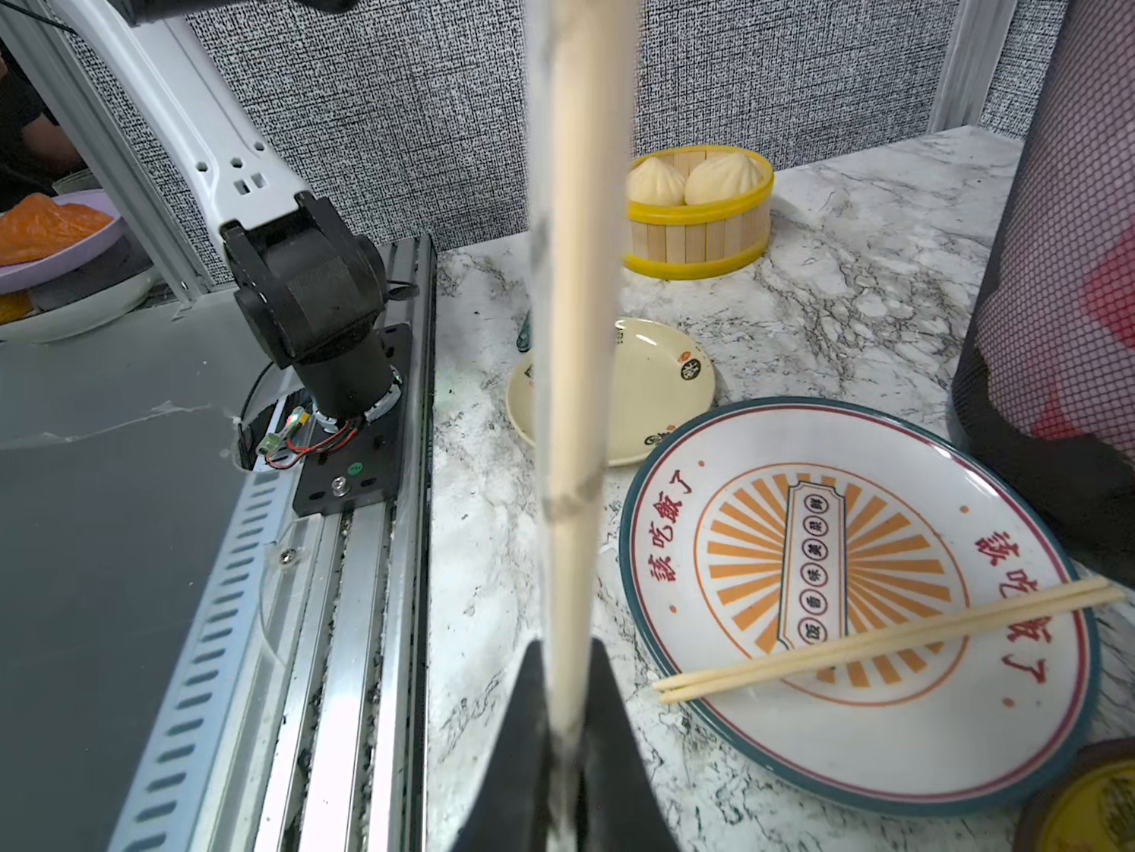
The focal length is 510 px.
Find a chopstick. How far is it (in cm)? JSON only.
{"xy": [1082, 593], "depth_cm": 21.3}
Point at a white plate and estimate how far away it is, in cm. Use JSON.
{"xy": [809, 524], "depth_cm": 28.0}
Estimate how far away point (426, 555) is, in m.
0.315
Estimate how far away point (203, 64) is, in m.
0.304
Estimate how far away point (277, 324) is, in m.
0.310
